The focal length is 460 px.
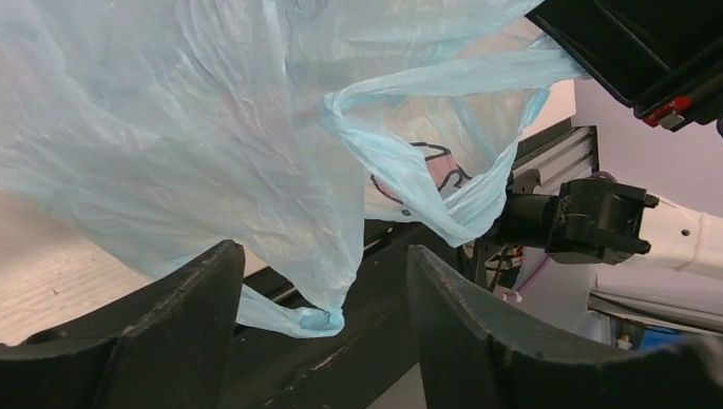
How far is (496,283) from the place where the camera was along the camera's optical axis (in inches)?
22.20

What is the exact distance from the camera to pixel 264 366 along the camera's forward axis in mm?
338

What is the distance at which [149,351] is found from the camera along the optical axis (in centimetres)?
7.6

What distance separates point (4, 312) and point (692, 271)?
21.07 inches

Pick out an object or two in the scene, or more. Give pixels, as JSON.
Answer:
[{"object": "bag handle", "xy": [315, 316]}]

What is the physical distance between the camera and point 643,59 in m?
0.213

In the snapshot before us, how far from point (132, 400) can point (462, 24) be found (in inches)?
6.63

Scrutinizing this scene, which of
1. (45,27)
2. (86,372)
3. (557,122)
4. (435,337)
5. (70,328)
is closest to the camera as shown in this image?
(86,372)

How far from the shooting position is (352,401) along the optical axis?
0.405 m

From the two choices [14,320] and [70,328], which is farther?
[14,320]

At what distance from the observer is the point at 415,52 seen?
0.612ft

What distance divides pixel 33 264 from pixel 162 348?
0.206 metres

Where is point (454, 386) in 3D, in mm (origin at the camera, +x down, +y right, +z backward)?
(34, 17, -87)

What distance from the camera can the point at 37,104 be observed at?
0.632ft

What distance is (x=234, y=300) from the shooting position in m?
0.136

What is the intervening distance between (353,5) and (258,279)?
0.218m

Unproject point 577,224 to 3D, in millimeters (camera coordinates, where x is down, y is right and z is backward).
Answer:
(19, 210, -454)

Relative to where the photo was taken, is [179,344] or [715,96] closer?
[179,344]
